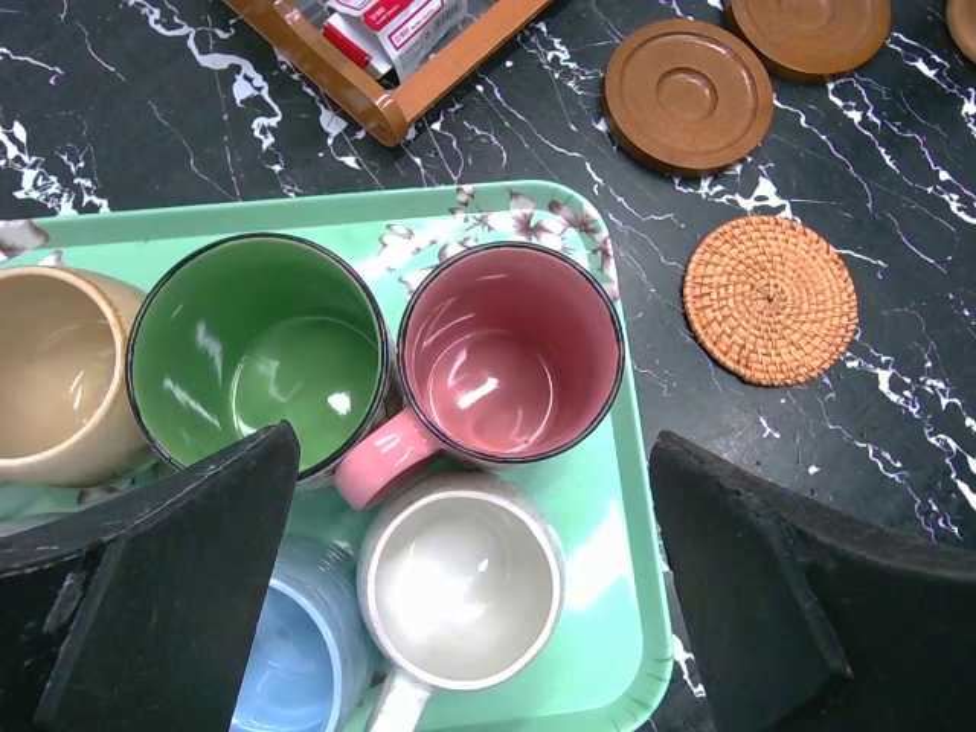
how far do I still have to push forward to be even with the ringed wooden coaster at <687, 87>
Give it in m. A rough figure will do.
approx. 0.31 meters
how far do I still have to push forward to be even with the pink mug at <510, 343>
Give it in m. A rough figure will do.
approx. 0.15 meters
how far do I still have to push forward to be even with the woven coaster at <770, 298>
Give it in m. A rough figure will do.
approx. 0.18 meters
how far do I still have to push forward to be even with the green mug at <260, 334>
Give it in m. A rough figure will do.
approx. 0.14 meters
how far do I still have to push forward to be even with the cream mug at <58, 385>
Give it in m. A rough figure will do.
approx. 0.11 meters
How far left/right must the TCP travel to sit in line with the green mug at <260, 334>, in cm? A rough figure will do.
left by 12 centimeters
